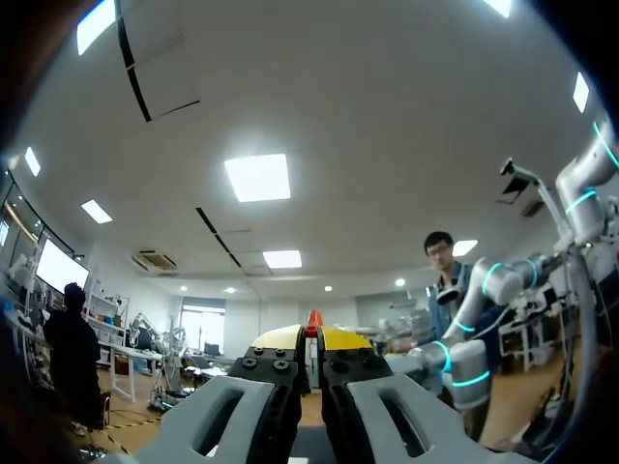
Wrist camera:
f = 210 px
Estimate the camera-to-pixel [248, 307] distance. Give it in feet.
17.2 feet
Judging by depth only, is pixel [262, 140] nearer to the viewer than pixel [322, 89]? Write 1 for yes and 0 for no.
0
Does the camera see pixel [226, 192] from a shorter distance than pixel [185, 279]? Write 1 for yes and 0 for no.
1
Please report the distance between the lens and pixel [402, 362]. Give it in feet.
1.2 feet
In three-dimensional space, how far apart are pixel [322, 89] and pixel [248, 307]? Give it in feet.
17.6 feet
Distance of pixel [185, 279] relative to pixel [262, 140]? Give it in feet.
12.9 feet
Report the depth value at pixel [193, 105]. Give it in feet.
3.8 feet
